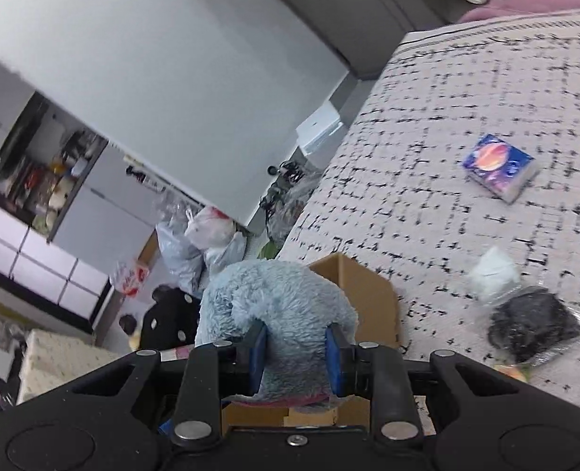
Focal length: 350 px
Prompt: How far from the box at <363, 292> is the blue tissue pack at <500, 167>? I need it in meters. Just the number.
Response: 0.180

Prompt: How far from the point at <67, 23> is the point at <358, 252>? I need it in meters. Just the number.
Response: 1.340

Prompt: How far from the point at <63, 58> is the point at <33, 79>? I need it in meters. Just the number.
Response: 0.142

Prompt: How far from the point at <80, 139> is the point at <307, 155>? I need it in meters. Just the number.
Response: 1.871

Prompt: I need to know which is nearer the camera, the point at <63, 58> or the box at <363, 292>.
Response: box at <363, 292>

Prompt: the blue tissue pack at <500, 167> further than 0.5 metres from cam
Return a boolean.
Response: False

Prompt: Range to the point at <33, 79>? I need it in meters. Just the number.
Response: 0.958

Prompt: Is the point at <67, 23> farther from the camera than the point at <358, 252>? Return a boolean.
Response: True

